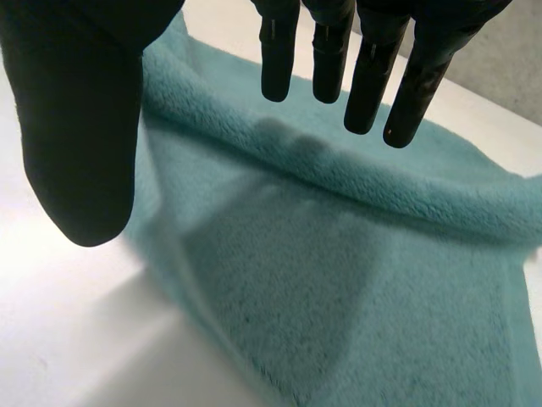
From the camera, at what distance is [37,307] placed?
7.40 inches

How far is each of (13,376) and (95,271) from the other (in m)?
0.063

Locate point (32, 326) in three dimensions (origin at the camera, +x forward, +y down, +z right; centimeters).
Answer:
(18.2, 6.9, -13.0)

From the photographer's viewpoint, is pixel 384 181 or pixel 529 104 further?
pixel 529 104

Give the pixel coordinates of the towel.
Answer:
(339, 279)

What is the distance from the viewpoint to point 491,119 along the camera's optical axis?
536 millimetres

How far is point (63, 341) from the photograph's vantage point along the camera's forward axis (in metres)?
0.181

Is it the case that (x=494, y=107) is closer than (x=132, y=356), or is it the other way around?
(x=132, y=356)

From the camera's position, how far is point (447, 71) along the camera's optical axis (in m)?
0.630

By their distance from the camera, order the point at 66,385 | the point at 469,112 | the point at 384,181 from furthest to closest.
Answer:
the point at 469,112 → the point at 384,181 → the point at 66,385

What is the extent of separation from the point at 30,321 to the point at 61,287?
23 millimetres

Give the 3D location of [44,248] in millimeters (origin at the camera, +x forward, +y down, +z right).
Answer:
(208, 30, -141)

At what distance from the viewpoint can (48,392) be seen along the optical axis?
0.167 m

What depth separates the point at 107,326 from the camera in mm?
190

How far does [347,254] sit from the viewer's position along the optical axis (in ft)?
0.809

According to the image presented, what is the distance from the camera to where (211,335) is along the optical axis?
0.198m

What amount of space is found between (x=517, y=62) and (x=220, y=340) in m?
0.671
